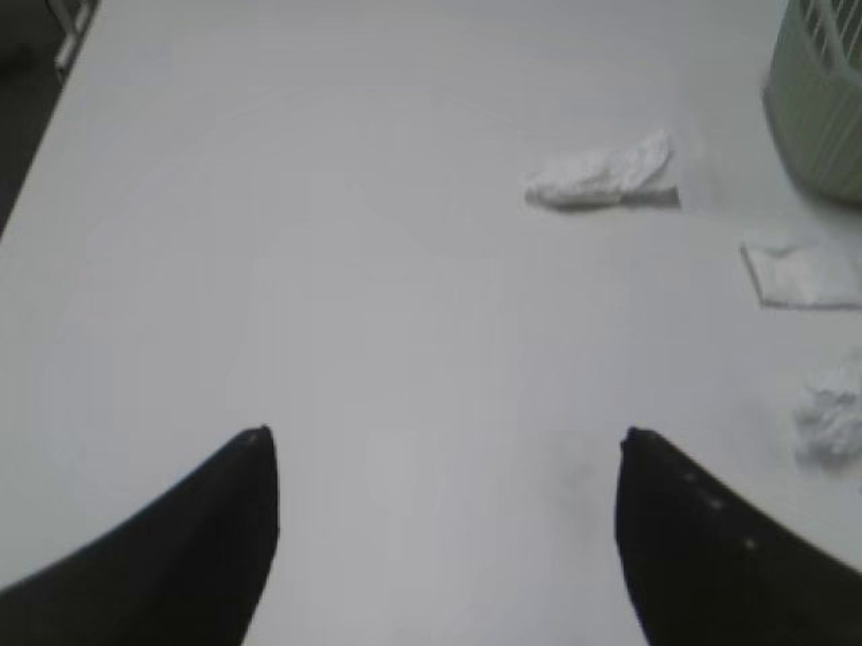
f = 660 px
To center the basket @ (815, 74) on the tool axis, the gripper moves 9 inches to the right and 2 inches up.
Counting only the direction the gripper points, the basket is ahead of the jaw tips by 12 inches.
